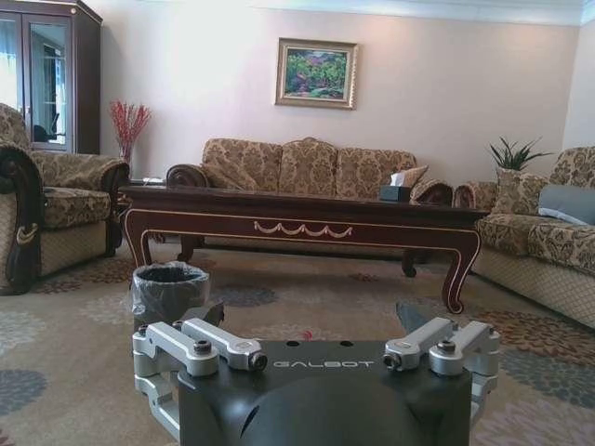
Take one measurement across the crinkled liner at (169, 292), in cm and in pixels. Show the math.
Real size ≈ 22.9 cm
Opposite edges: (131, 292), (209, 292)
Size in pixels = 209 − 131 = 78 px
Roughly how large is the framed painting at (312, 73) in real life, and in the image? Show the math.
Real size ≈ 76.8 cm
Opposite edges: (278, 71), (355, 76)
Size in pixels = √((355 − 278)² + (76 − 71)²) = 77 px
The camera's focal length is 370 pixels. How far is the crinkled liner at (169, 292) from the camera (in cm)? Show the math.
Distance = focal length × real size ÷ size in pixels = 370 × 22.9 ÷ 78 = 108.6 cm
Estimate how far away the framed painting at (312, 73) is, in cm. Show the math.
Distance = focal length × real size ÷ size in pixels = 370 × 76.8 ÷ 77 = 369.0 cm
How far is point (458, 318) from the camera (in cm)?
163.8
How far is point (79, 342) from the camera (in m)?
1.205
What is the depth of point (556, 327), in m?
1.624
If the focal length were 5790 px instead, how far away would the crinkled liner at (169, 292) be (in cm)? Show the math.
Distance = focal length × real size ÷ size in pixels = 5790 × 22.9 ÷ 78 = 1699.9 cm
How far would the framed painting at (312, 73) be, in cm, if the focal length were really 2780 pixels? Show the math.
Distance = focal length × real size ÷ size in pixels = 2780 × 76.8 ÷ 77 = 2772.8 cm
